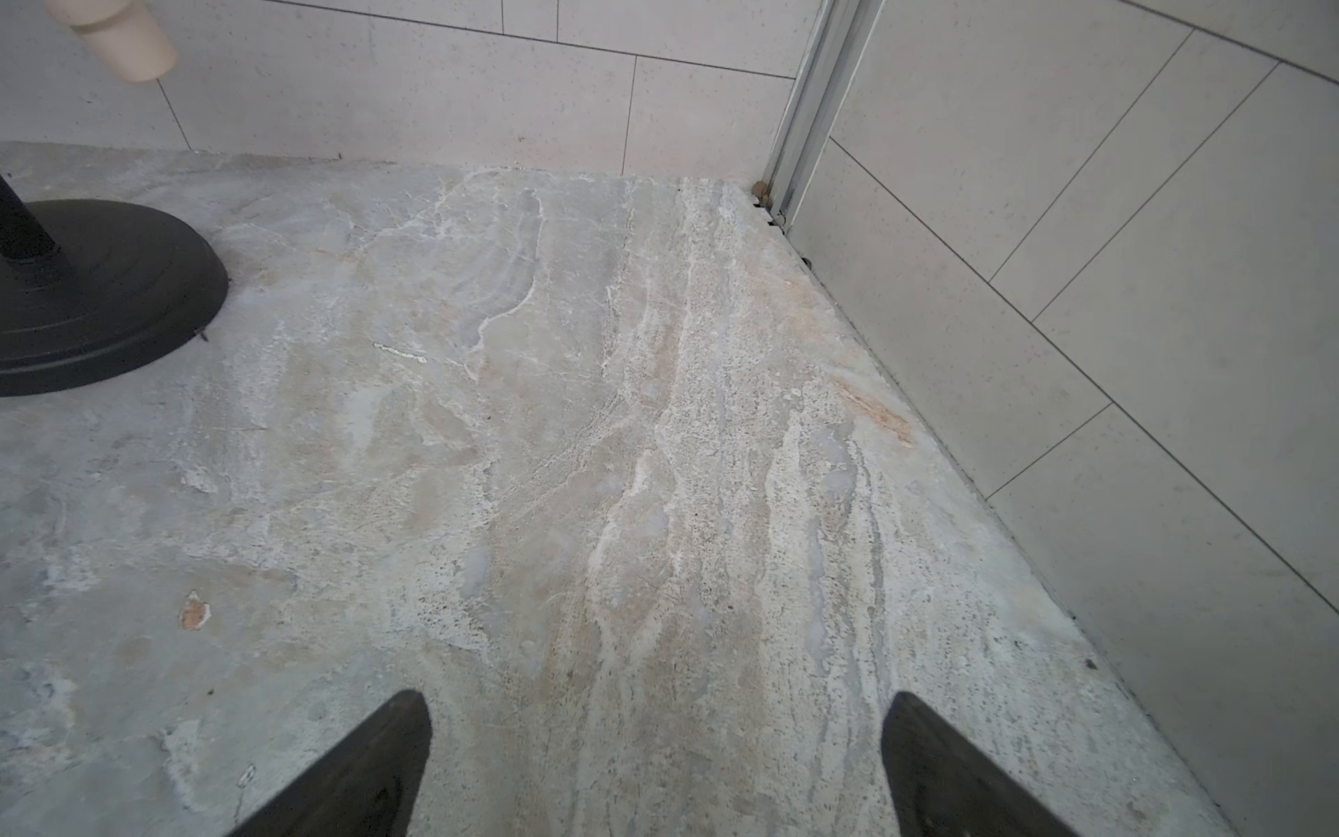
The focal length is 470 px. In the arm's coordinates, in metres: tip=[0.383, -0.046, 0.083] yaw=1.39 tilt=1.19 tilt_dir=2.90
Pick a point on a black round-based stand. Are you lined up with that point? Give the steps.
Black round-based stand: at (114, 280)
Spot straight below the gripper: (602, 783)
Offset right in the picture ≈ -0.229 m
Offset up in the picture ≈ 0.169 m
Picture right, in the arm's axes = (cos(yaw), sin(yaw)) = (cos(1.39), sin(1.39)) = (0.180, 0.984)
Picture up, in the arm's axes = (-sin(yaw), cos(yaw)) = (-0.984, 0.180)
Move = offset right × picture right + offset up × picture up = -0.229 × (0.180, 0.984) + 0.169 × (-0.984, 0.180) = (-0.208, -0.195) m
Target = tip + move = (0.383, -0.046) + (-0.208, -0.195) = (0.175, -0.241) m
Length of the move = √((-0.208)² + (-0.195)²) = 0.285 m
Lined up (within 0.02 m)? 0.285 ≥ 0.02, so no
